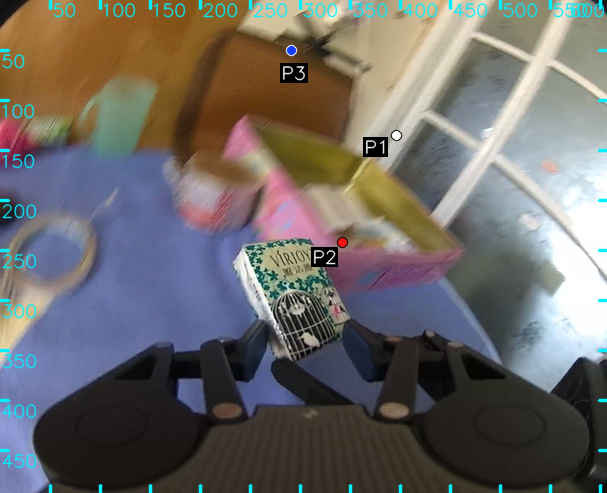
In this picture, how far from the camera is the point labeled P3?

385 millimetres

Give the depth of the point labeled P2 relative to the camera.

227 millimetres

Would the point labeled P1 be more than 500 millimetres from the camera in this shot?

yes

